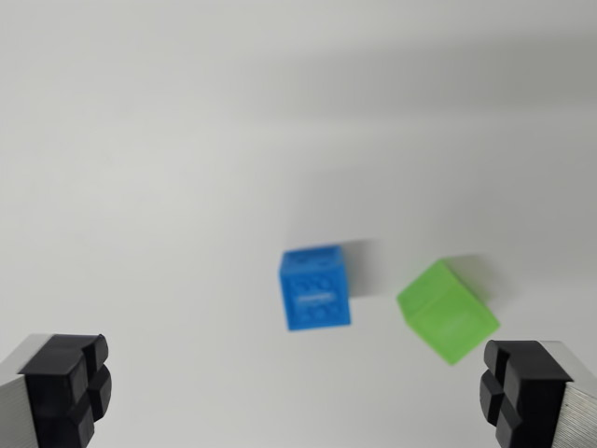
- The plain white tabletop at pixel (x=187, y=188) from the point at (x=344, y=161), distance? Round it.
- 14 cm
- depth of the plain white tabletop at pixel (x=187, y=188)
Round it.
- 42 cm
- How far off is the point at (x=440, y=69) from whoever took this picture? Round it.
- 38 cm
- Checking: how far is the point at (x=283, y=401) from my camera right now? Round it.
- 46 cm
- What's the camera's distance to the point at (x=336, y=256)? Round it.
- 40 cm
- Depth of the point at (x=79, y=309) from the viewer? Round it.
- 45 cm
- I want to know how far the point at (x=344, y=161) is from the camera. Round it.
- 41 cm
